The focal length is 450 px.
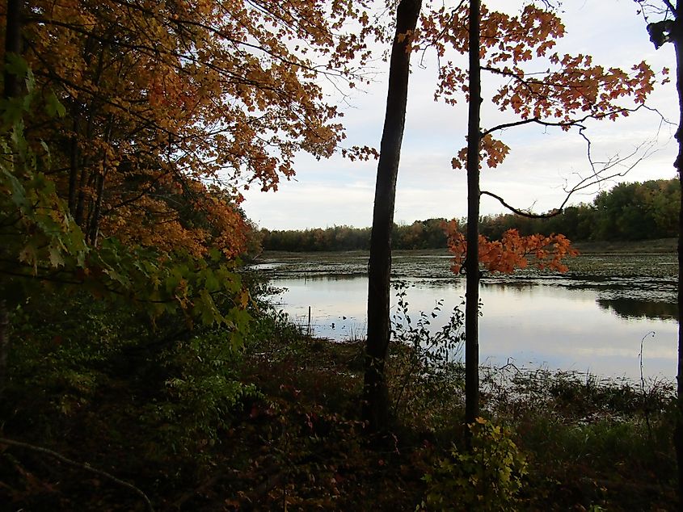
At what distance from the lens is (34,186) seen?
1680mm

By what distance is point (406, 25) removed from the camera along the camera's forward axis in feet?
18.8

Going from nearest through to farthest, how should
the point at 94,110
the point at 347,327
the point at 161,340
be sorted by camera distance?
the point at 161,340
the point at 94,110
the point at 347,327

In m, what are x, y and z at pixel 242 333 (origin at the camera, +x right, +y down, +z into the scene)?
(-0.56, 0.44, 2.57)

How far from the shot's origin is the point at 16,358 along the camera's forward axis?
15.0ft

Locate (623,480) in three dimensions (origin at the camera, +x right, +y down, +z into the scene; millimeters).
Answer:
(3005, 2398, 4805)

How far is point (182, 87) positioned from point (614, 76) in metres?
5.41

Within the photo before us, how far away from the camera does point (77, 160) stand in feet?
30.6

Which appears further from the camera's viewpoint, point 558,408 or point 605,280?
point 605,280

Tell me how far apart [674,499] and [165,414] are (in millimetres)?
5106

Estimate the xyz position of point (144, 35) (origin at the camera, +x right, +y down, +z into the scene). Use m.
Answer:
(-1.93, -2.16, 4.42)

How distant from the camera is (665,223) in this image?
60.2m

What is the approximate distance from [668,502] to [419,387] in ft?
10.9

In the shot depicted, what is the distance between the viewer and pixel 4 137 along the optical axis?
192 centimetres

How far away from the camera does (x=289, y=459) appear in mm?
5105

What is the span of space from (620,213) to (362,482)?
8010cm

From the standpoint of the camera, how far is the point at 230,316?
242 cm

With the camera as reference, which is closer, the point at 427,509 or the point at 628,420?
the point at 427,509

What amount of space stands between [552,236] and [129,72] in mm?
6957

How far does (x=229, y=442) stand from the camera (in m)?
5.51

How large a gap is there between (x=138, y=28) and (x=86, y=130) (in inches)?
222

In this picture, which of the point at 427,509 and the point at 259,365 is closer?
the point at 427,509

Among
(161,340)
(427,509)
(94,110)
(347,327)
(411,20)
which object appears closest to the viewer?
(427,509)
